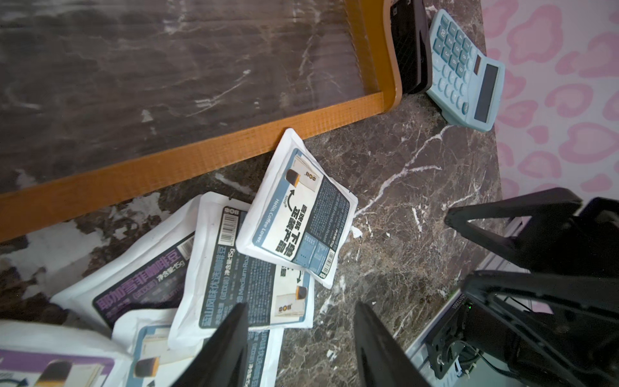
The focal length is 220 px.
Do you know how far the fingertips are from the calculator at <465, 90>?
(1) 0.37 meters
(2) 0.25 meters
1
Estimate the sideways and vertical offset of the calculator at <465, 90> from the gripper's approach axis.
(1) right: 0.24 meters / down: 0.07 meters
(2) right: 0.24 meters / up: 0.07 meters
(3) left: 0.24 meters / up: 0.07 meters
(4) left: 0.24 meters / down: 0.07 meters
2
